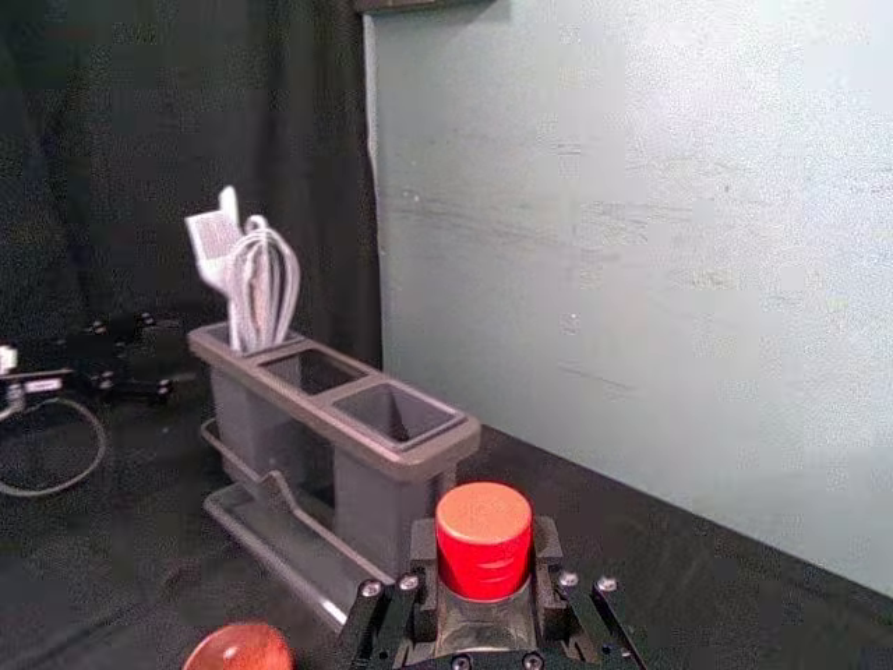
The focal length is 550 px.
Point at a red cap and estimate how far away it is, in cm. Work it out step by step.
Pixel: (484, 519)
Edge pixels: (484, 483), (484, 599)
Apparent size = 599 - 483 = 116 px
Real size ≈ 2.8 cm
Depth = focal length · real size / apparent size = 550 · 2.8 / 116 = 13.3 cm
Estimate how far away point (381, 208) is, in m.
1.039
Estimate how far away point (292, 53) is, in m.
0.885
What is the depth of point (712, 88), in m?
0.645
